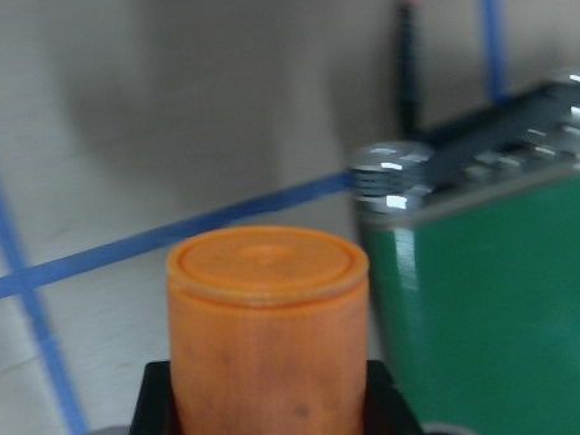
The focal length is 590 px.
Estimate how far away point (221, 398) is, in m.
0.122
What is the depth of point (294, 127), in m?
0.273
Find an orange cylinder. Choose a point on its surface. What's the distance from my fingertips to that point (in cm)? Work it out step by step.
Where the fingertips would meet: at (262, 394), depth: about 16.0 cm
Orange cylinder: at (269, 302), depth: about 11.8 cm
Forward = object depth - fingertip depth = 11.8 - 16.0 = -4.2 cm
Right of the fingertips: about -0.2 cm
Down from the fingertips: about -3.4 cm
Total distance = sqrt(forward^2 + right^2 + down^2) = sqrt((-4.2)^2 + (-0.2)^2 + (-3.4)^2) = 5.4 cm
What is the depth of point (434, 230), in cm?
21.8
